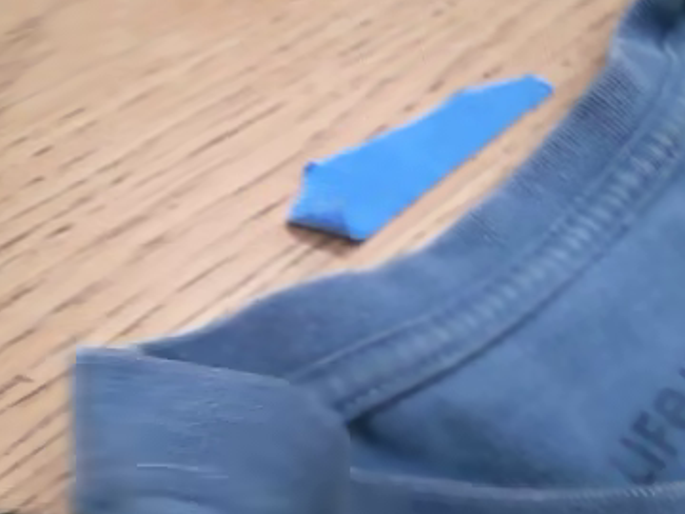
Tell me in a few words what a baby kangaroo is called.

A joey

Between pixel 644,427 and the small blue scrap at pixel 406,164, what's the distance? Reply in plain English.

My estimate is 6.7 centimetres.

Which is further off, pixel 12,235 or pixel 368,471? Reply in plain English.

It would be pixel 12,235.

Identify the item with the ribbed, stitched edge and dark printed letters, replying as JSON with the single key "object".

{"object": "T-shirt"}

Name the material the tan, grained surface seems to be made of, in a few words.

Wood or wood-look laminate

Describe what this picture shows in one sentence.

A bright blue scrap lies on a wood-grained surface beside the stitched neckline of a faded blue garment.

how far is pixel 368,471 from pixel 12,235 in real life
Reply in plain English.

Best guess: 7.9 centimetres.

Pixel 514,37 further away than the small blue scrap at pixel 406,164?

Yes.

